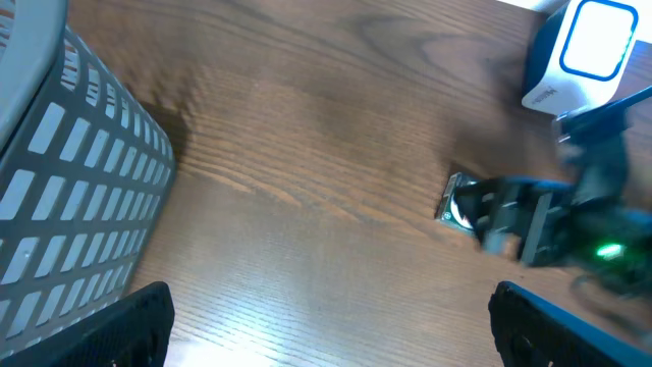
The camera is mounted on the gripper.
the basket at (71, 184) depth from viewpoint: 0.199 m
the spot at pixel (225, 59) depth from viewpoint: 0.432 m
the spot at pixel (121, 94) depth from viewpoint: 0.237 m
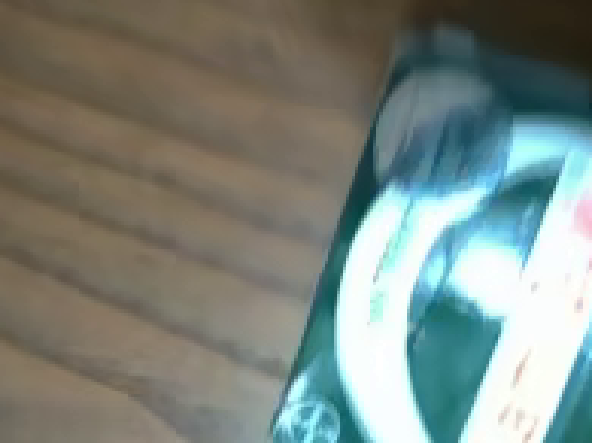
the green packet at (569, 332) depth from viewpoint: 0.122 m
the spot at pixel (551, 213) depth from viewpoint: 0.120 m
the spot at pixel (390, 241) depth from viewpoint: 0.129 m
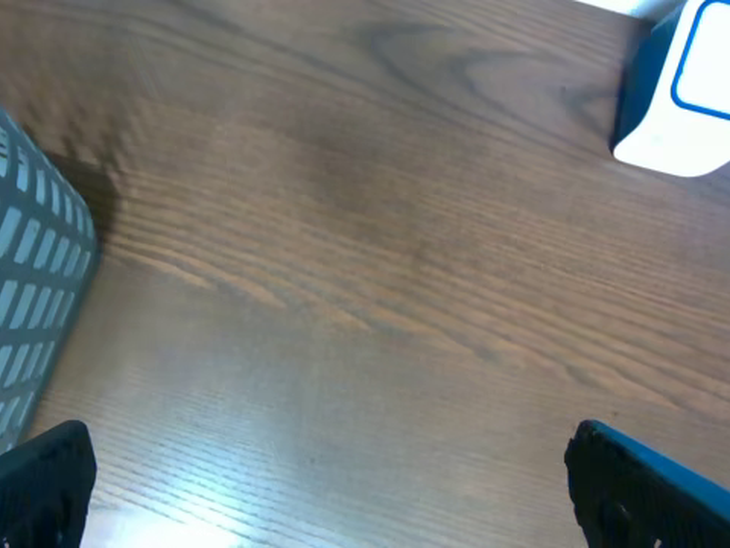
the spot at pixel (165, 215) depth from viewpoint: 0.403 m
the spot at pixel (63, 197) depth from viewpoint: 0.282 m
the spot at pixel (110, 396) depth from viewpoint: 0.376 m
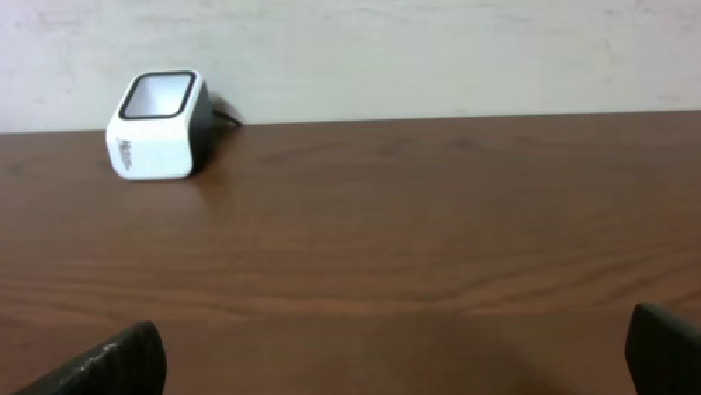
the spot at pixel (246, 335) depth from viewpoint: 0.315 m
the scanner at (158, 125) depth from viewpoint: 0.484 m
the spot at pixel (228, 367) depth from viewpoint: 0.294 m
